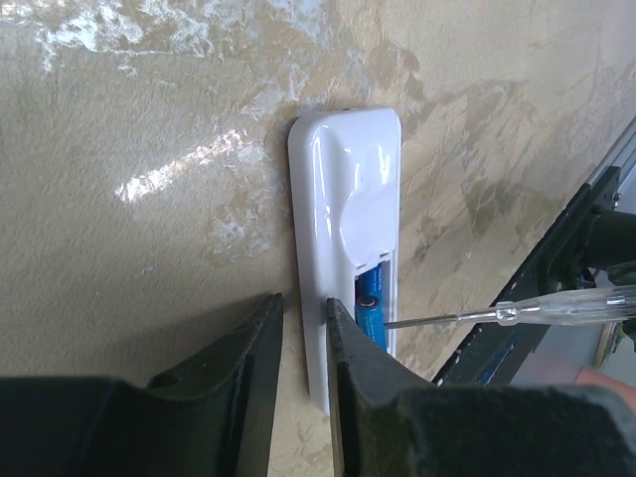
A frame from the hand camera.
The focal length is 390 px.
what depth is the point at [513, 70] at 23.4 centimeters or so.
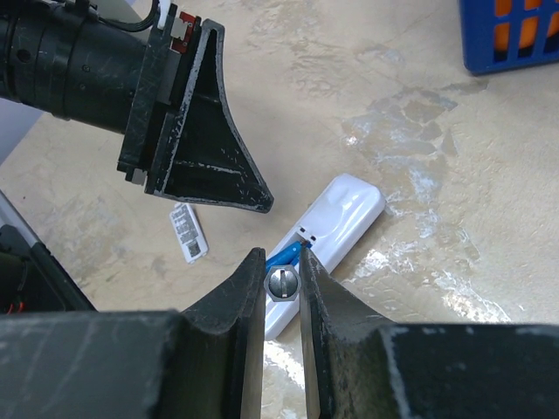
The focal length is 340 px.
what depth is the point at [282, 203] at 29.0 centimeters or so.
